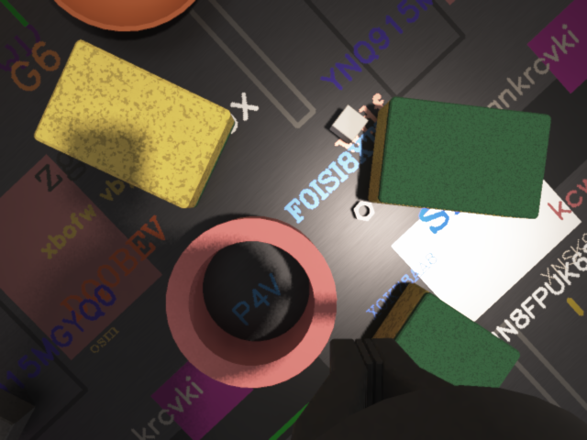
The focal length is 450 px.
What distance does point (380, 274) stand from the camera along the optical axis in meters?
0.321

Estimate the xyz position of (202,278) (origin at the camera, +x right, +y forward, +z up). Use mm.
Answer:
(-63, 310, -40)

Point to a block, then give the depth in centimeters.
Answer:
(348, 125), 29.9 centimeters

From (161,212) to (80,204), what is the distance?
0.057 metres

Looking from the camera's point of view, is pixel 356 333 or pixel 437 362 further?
pixel 356 333

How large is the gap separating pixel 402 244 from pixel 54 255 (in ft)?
0.804

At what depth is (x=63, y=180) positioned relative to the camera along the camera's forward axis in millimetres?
313

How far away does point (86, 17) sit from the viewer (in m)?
0.283

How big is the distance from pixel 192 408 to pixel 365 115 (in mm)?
242

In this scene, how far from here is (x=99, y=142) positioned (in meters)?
0.280

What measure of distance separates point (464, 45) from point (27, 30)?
303 mm

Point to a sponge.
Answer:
[459, 158]

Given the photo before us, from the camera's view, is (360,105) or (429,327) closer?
(429,327)

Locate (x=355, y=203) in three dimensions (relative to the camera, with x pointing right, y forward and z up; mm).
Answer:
(44, 318, 11)

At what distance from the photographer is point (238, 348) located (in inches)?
11.79

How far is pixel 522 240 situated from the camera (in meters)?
0.322

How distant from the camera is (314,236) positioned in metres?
0.318

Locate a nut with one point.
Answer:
(369, 214)

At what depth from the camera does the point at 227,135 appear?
1.002 feet
